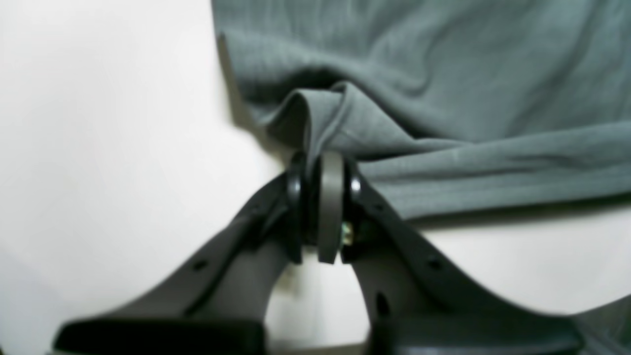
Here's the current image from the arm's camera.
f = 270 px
Tell me how far into the scene point (x=187, y=126) sits, measured from the camera. Answer in a sentence.

Relative to the camera, point (x=187, y=126) sits at a depth of 13.5 cm.

How far back from the lens is point (x=305, y=284)? Answer in a sentence.

The estimated depth of point (x=305, y=284) from the camera is 16.8 cm.

Which is closer: point (x=439, y=283), point (x=333, y=201)? Answer in a sentence.

Looking at point (x=439, y=283) and point (x=333, y=201), the camera sits closer to point (x=439, y=283).

